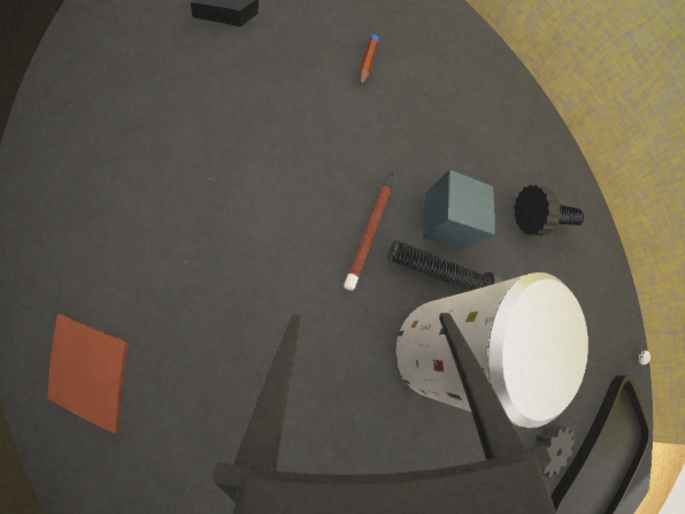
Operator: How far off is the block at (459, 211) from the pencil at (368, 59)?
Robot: 195 mm
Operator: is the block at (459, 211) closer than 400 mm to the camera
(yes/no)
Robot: Yes
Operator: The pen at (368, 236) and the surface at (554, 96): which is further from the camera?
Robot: The surface at (554, 96)
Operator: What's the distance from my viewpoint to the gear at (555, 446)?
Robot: 189 mm
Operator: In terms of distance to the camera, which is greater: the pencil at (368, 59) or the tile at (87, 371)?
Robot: The pencil
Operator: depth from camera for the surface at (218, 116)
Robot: 224 mm
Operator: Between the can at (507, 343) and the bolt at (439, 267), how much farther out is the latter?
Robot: 104 mm
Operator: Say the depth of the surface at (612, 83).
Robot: 324 mm
